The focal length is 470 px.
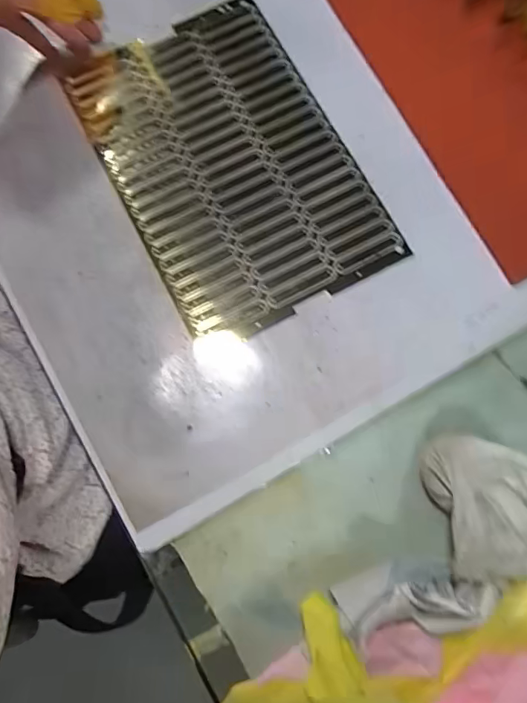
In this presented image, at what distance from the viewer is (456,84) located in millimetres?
461

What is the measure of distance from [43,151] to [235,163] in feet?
0.548

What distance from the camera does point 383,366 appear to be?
1.221 ft

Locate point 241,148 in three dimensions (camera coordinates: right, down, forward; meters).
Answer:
(-0.020, -0.175, 0.414)

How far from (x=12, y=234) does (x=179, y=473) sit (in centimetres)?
24.1

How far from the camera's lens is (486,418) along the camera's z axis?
14.62 inches

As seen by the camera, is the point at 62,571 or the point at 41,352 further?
the point at 62,571

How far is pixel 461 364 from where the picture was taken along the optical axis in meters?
0.379

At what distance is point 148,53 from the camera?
1.434ft

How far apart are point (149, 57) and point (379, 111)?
8.46 inches

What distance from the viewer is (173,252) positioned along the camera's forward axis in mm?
386

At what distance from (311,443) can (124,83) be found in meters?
0.357

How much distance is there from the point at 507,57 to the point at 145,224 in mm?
353

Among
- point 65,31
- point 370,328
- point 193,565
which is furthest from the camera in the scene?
point 65,31

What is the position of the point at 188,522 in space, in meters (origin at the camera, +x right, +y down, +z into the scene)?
(-0.055, 0.127, 0.337)

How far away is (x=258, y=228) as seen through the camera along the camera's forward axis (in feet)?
1.300

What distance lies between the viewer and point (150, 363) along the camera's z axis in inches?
14.27

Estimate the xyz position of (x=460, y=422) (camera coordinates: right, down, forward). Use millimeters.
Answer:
(152, 56, 368)

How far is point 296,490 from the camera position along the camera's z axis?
348 millimetres

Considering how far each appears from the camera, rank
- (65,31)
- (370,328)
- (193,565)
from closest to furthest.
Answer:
(193,565) < (370,328) < (65,31)

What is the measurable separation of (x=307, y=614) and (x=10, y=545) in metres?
0.201

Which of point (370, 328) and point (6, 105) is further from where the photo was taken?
point (6, 105)

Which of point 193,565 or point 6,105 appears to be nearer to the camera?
point 193,565
